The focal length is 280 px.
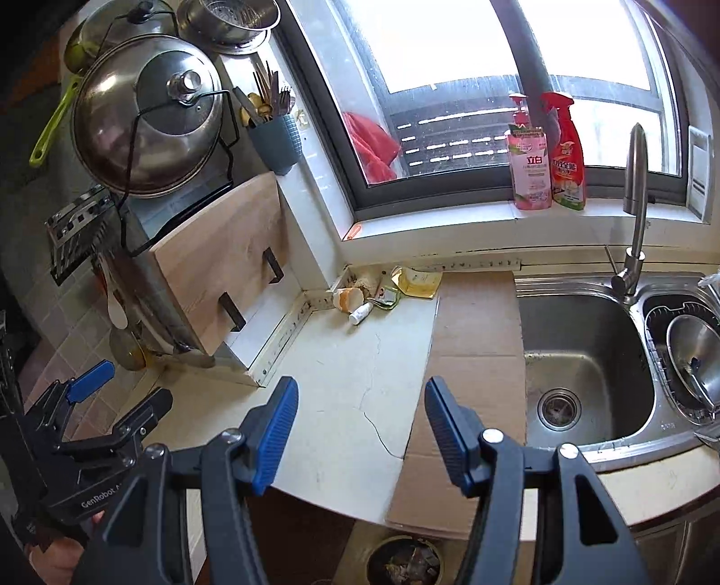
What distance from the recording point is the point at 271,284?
62.1 centimetres

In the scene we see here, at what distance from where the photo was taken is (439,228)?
1.943 feet

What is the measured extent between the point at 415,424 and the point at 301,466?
19.1 centimetres

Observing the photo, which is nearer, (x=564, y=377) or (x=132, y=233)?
(x=132, y=233)

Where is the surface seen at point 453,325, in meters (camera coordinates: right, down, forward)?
(0.171, 0.030, 0.491)

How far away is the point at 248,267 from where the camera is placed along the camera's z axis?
49.2 centimetres

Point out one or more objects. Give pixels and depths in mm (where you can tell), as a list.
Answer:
- steel sink [585, 360]: 499 mm
- round bin [404, 560]
- crushed orange-and-white cup [348, 298]: 611 mm
- flattened cardboard sheet [473, 351]: 431 mm
- green wrapper [387, 298]: 626 mm
- yellow packet [416, 281]: 642 mm

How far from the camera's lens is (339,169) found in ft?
2.290

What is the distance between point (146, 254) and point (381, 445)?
520mm

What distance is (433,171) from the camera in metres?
0.664

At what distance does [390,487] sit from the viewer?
0.315 m

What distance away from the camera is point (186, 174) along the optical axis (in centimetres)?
37.2

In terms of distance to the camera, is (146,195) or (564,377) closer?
(146,195)

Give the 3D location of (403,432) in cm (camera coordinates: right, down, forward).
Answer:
(6.3, 18.2, 37.5)

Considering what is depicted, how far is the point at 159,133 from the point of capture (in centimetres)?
24.9

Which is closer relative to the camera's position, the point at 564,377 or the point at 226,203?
the point at 226,203

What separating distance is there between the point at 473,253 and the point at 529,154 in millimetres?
269

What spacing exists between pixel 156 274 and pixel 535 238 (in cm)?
71.5
